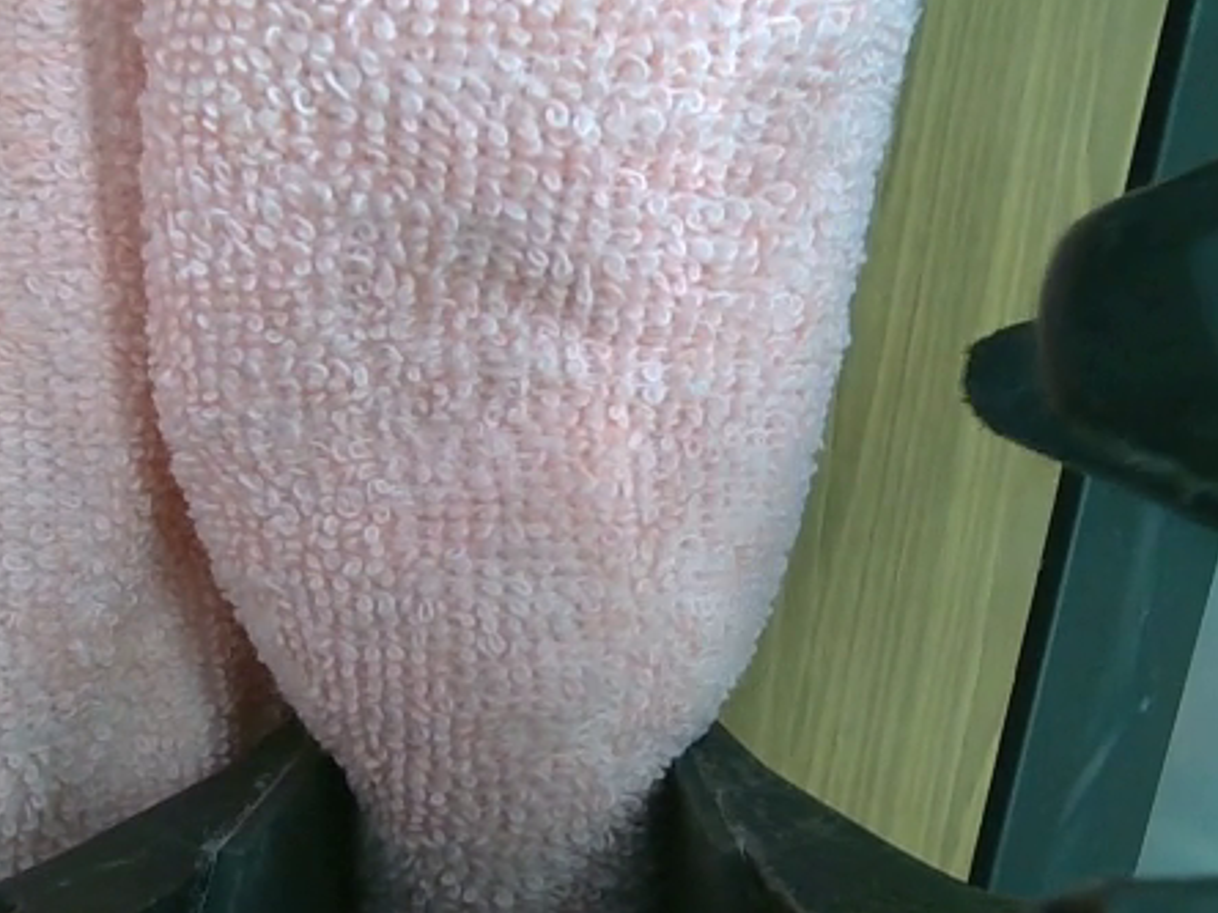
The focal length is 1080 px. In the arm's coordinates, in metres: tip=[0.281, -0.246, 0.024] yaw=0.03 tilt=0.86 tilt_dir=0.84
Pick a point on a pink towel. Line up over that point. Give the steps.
Pink towel: pixel (163, 289)
Going straight down, the gripper lands at: (439, 672)
Offset right in the picture ≈ -0.040 m
Offset up in the picture ≈ 0.057 m
Picture right, in the arm's axes = (cos(yaw), sin(yaw)) = (cos(0.03), sin(0.03)) = (1.000, 0.030)
Picture up, in the arm's axes = (-sin(yaw), cos(yaw)) = (-0.030, 1.000)
Move = offset right × picture right + offset up × picture up = -0.040 × (1.000, 0.030) + 0.057 × (-0.030, 1.000) = (-0.042, 0.056) m
Target = tip + move = (0.281, -0.246) + (-0.042, 0.056) = (0.239, -0.190) m
Distance to move = √((-0.042)² + 0.056²) = 0.070 m
Lined up before moving (within 0.02 m)? 0.070 ≥ 0.02, so no
